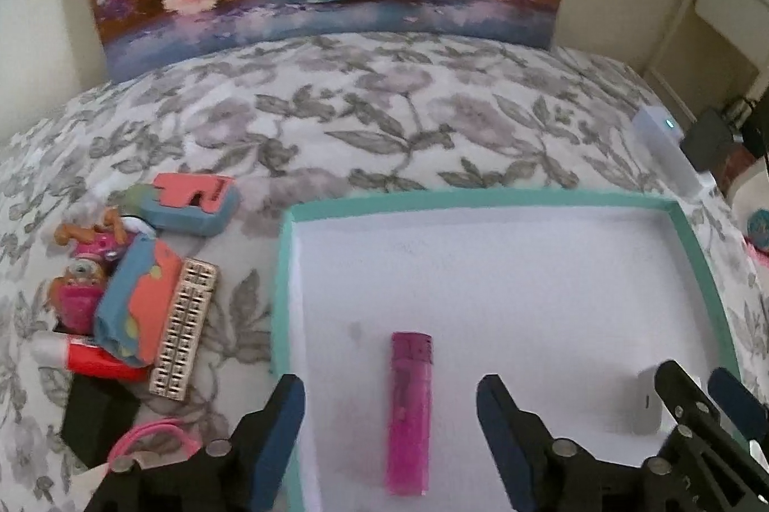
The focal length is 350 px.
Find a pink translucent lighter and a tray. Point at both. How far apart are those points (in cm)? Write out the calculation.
Pink translucent lighter: at (412, 349), depth ≈ 16.5 cm
Tray: at (562, 293), depth ≈ 19.1 cm
Gap across the image ≈ 9.8 cm
Depth gap = 19.1 - 16.5 = 2.6 cm
Total distance = √(gap across the image² + depth gap²) = √(9.8² + 2.6²) = 10.1 cm
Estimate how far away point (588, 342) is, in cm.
17.9
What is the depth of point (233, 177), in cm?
21.9
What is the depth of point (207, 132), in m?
0.240
